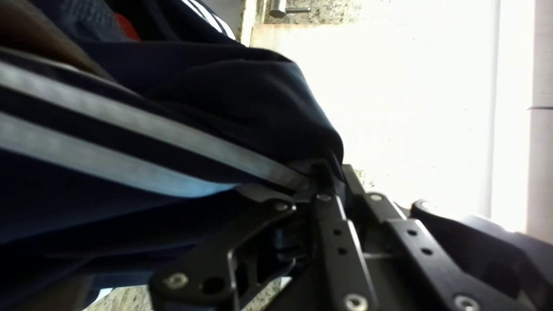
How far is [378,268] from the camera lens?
0.10 meters
